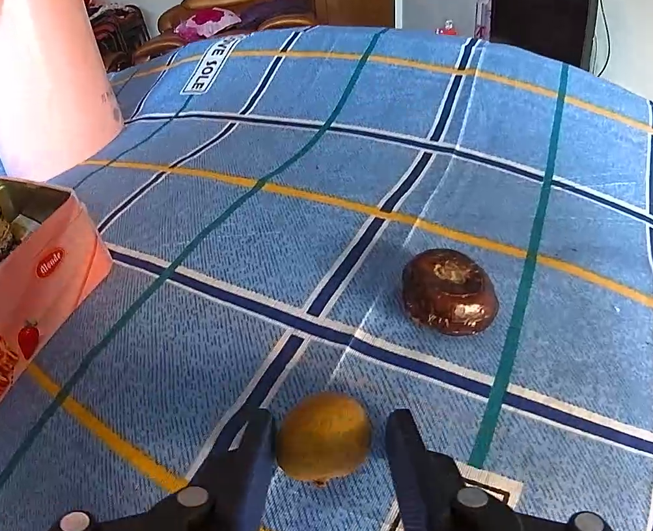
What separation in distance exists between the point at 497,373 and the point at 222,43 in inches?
15.14

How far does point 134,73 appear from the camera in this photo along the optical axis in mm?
419

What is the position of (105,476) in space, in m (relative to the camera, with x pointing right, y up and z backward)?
(-0.079, -0.072, -0.111)

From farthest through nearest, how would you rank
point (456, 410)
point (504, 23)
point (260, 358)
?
point (504, 23), point (260, 358), point (456, 410)

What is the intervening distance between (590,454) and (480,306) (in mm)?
69

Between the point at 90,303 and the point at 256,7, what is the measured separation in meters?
3.529

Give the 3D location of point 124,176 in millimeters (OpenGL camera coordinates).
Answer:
(-149, 70, -267)

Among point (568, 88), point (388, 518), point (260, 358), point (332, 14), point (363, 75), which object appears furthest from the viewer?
point (332, 14)

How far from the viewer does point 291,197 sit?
222mm

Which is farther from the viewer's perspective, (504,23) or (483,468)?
(504,23)

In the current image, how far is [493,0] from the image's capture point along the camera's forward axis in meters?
1.545

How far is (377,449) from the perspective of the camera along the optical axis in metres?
0.117

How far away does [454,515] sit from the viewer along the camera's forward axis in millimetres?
66

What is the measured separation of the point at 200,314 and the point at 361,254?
0.251 ft

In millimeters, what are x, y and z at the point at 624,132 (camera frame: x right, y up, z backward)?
(210, 103, -216)

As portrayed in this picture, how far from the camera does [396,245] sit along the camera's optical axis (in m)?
0.186

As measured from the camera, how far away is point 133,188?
250mm

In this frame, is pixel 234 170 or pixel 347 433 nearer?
pixel 347 433

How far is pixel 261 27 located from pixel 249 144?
10.074ft

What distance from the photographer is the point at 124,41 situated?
9.701 feet

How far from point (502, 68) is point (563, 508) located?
11.28 inches

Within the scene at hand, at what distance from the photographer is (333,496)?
10.6cm

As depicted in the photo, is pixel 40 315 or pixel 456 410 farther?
pixel 40 315
